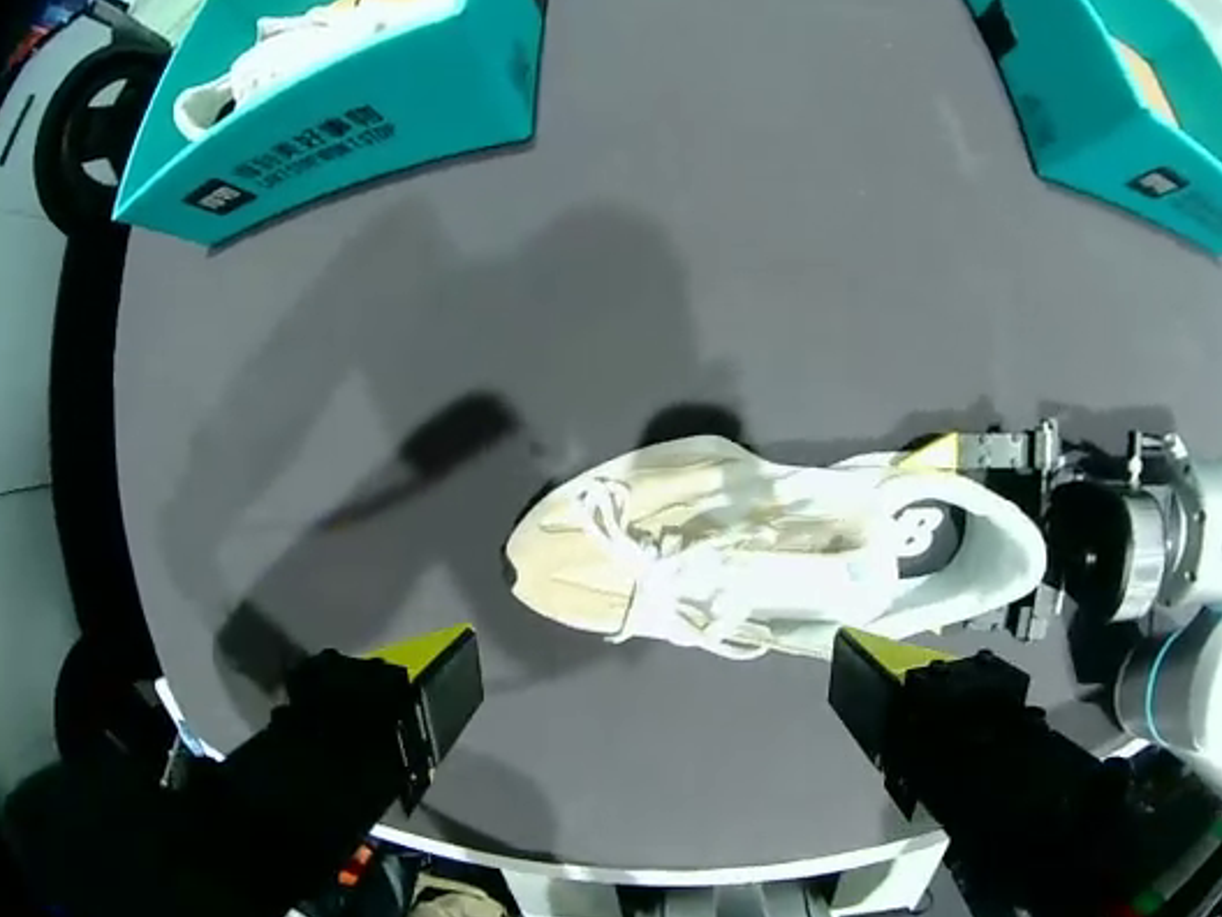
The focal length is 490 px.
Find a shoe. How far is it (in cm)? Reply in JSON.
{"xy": [711, 547], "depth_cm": 21.6}
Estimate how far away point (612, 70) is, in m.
0.27
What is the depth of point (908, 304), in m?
0.29
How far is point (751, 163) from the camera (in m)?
0.28
